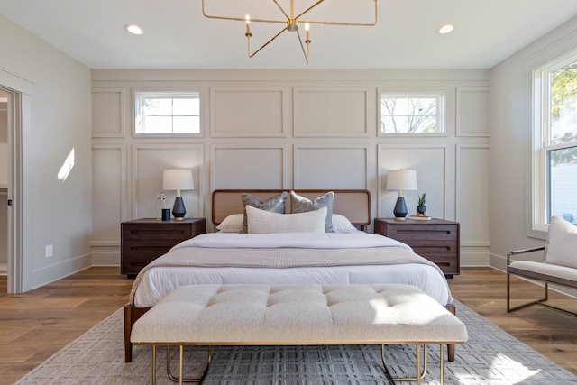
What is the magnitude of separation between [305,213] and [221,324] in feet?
6.29

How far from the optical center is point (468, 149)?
4309mm

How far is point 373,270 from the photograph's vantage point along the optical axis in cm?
204

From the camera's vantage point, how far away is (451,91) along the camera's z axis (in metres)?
4.29

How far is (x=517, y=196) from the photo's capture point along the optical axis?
3.82 m

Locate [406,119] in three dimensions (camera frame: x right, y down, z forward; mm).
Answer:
(1627, -1010, 4410)

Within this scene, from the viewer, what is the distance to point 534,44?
139 inches

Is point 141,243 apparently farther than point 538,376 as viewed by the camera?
Yes

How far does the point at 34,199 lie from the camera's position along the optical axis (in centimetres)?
339

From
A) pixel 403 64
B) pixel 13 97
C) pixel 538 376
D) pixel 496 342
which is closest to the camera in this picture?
pixel 538 376

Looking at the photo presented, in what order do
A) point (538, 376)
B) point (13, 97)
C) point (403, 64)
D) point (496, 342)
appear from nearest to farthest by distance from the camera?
1. point (538, 376)
2. point (496, 342)
3. point (13, 97)
4. point (403, 64)

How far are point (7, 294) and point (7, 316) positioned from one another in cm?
74

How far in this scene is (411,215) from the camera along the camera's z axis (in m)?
4.29

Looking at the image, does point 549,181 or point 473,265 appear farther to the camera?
point 473,265

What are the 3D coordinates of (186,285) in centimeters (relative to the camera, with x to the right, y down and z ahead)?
(-62, 57, 195)

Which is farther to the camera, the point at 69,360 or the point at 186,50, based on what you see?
the point at 186,50

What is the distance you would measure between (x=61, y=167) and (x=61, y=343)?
238 cm

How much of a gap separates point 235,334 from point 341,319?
0.46m

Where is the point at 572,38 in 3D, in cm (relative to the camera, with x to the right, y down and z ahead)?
(273, -149, 307)

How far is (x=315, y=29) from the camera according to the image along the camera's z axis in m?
3.26

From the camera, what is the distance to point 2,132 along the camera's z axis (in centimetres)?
405

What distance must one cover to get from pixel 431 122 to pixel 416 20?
1.68 m

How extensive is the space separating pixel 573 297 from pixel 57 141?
224 inches
